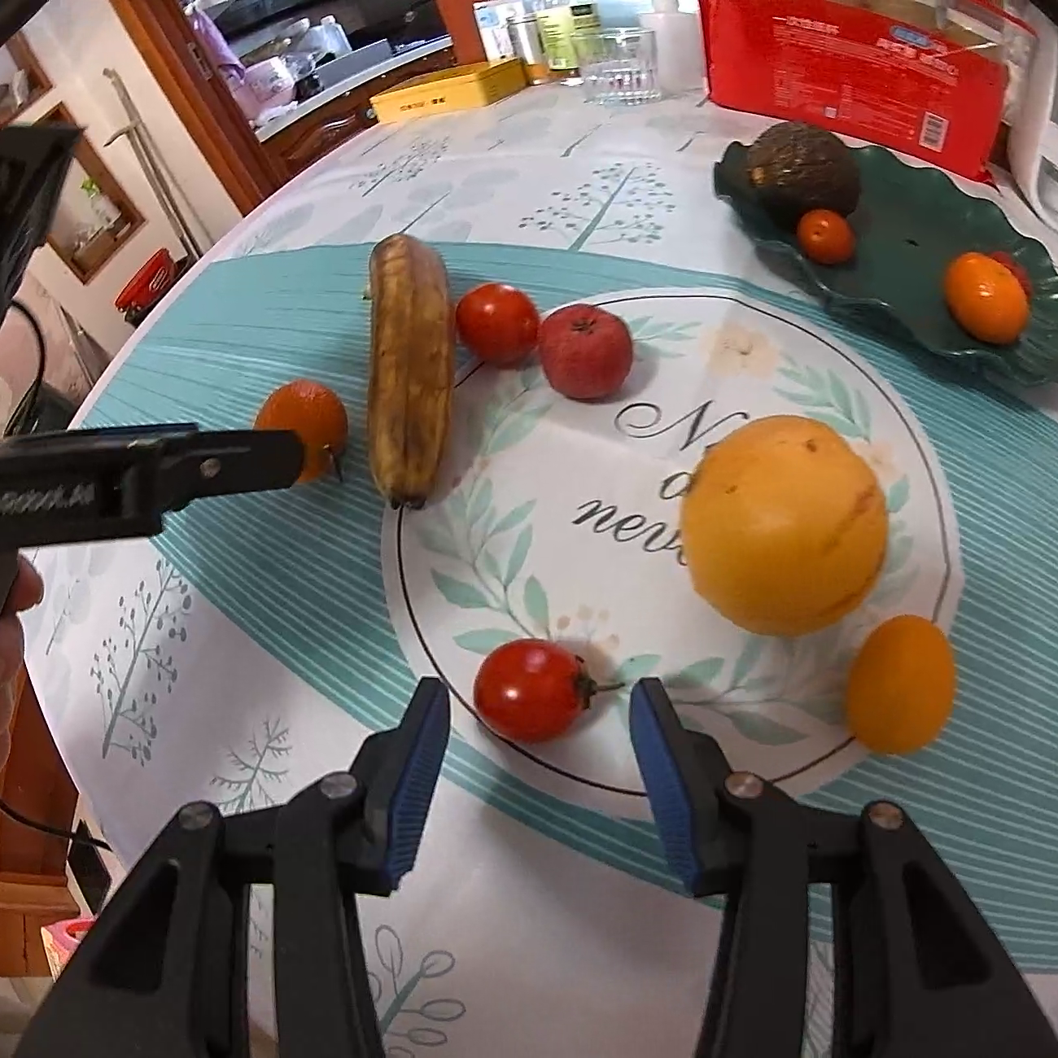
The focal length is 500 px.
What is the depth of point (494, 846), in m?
0.122
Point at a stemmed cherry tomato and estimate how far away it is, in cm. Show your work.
Location: (531, 689)
Endpoints: (483, 661), (577, 719)
Apparent size = sqrt((577 - 483)^2 + (719 - 661)^2) = 110 px
Physical size ≈ 2.8 cm
Distance from the camera = focal length * physical size / apparent size = 500 * 2.8 / 110 = 12.7 cm
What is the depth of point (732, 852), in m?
0.066
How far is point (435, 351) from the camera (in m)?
0.156
